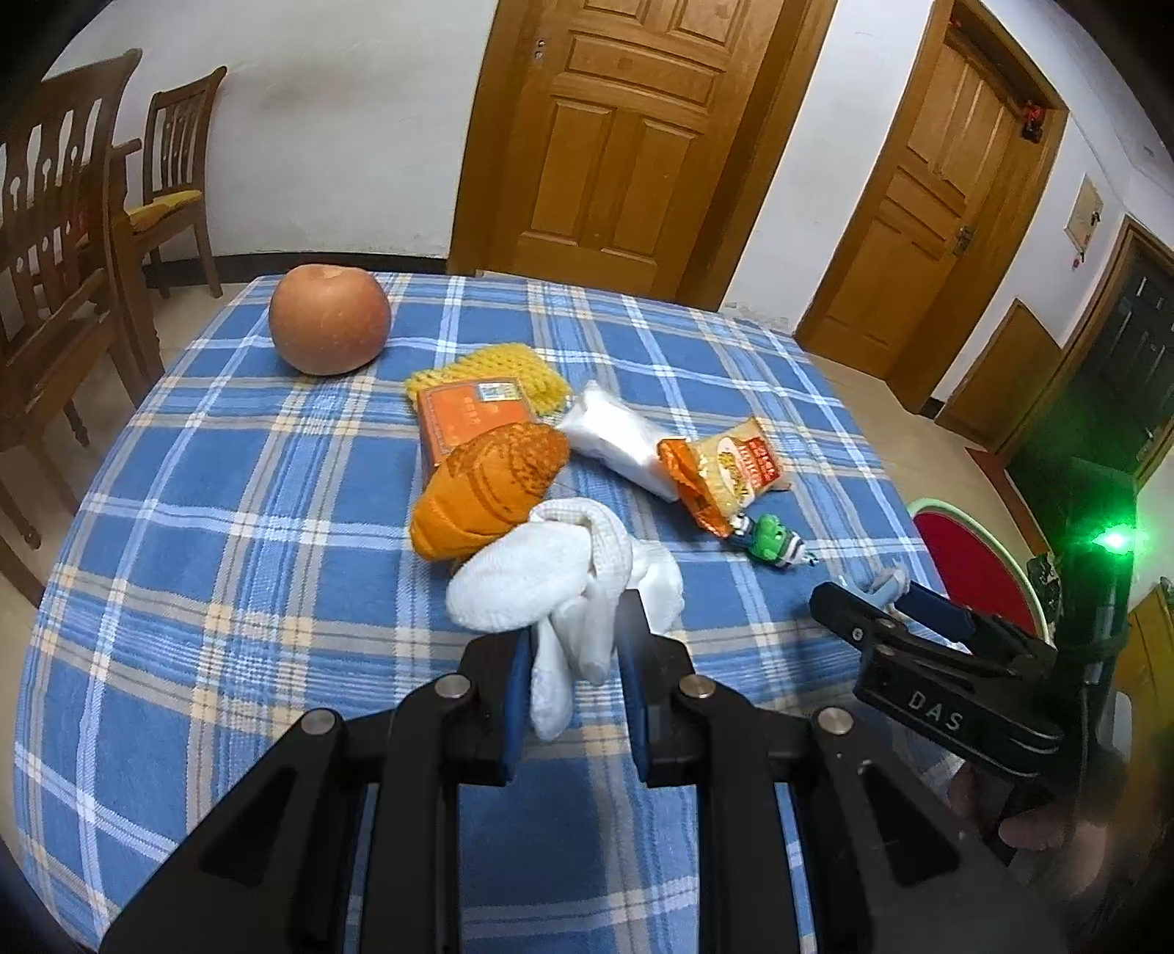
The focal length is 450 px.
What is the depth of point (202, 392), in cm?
20.5
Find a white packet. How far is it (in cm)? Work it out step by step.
Position in the image: (617, 441)
Endpoints: (571, 407), (666, 473)
Apparent size = sqrt((666 - 571)^2 + (473 - 407)^2) = 116 px
Physical size ≈ 5.5 cm
Distance from the camera = focal length * physical size / apparent size = 450 * 5.5 / 116 = 21.3 cm
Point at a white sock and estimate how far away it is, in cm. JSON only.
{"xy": [544, 580], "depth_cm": 9.5}
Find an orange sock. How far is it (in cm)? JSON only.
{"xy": [492, 492], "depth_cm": 13.6}
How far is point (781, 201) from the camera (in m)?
1.190
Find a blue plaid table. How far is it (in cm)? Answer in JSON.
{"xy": [221, 514], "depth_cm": 16.1}
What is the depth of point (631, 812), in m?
0.127
